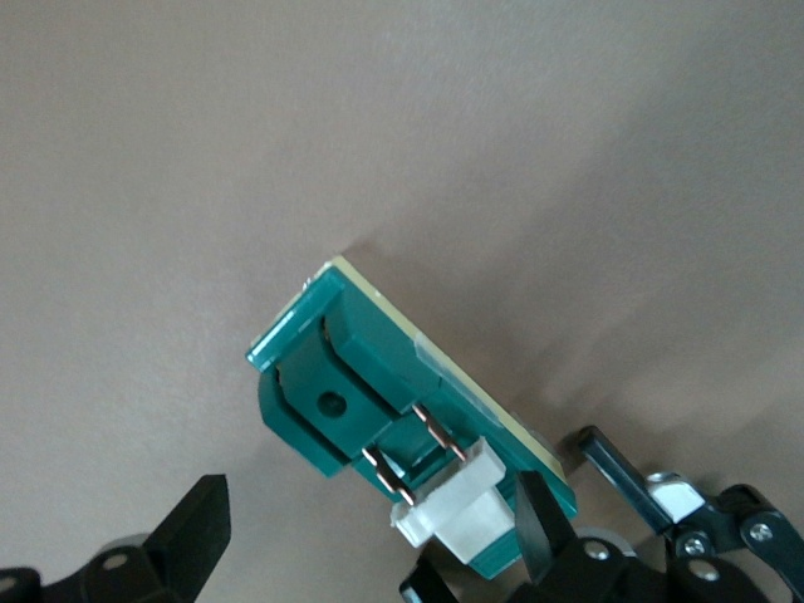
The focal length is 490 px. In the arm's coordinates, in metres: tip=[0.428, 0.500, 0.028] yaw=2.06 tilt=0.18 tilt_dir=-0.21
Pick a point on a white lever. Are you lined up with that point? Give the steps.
White lever: pixel (465, 509)
Where the gripper would land: (373, 480)
Error right in the picture: about 0.031 m
Error up in the picture: about 0.001 m
Picture right, in the arm's axes = (cos(yaw), sin(yaw)) = (cos(2.06), sin(2.06)) = (-0.470, 0.883)
Picture up, in the arm's axes = (-sin(yaw), cos(yaw)) = (-0.883, -0.470)
Move = error right * picture right + error up * picture up = 0.031 * (-0.470, 0.883) + 0.001 * (-0.883, -0.470) = (-0.015, 0.027) m
New position = tip + move = (0.428, 0.500) + (-0.015, 0.027) = (0.413, 0.527) m
Distance to move = sqrt((-0.015)^2 + 0.027^2) = 0.031 m
Lined up (within 0.02 m)? 0.031 >= 0.02, so no
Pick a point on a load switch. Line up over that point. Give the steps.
Load switch: pixel (339, 377)
Where the gripper would land: (373, 480)
Error right in the picture: about -0.005 m
Error up in the picture: about 0.044 m
Picture right, in the arm's axes = (cos(yaw), sin(yaw)) = (cos(2.06), sin(2.06)) = (-0.470, 0.883)
Picture up, in the arm's axes = (-sin(yaw), cos(yaw)) = (-0.883, -0.470)
Move = error right * picture right + error up * picture up = -0.005 * (-0.470, 0.883) + 0.044 * (-0.883, -0.470) = (-0.037, -0.025) m
New position = tip + move = (0.428, 0.500) + (-0.037, -0.025) = (0.391, 0.475) m
Distance to move = sqrt((-0.037)^2 + (-0.025)^2) = 0.045 m
Already lined up (within 0.02 m)? 0.045 >= 0.02, so no
